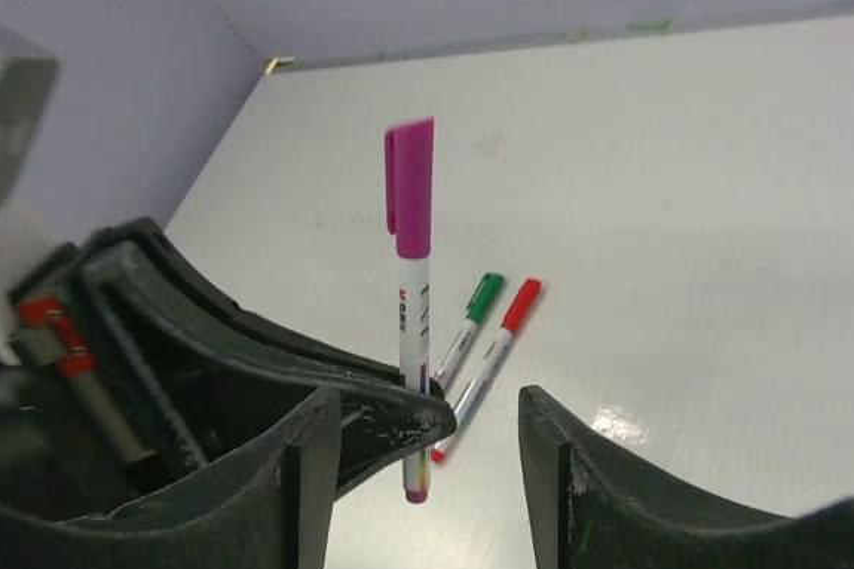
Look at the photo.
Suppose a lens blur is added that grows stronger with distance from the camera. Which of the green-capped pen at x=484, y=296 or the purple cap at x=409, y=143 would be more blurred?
The green-capped pen.
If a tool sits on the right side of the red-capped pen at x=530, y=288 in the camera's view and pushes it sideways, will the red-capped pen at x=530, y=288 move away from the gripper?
No.
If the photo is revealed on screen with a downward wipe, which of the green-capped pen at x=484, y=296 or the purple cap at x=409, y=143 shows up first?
The purple cap.
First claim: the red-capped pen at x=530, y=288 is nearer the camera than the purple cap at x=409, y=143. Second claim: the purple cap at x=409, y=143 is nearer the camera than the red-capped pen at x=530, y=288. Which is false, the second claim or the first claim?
The first claim.
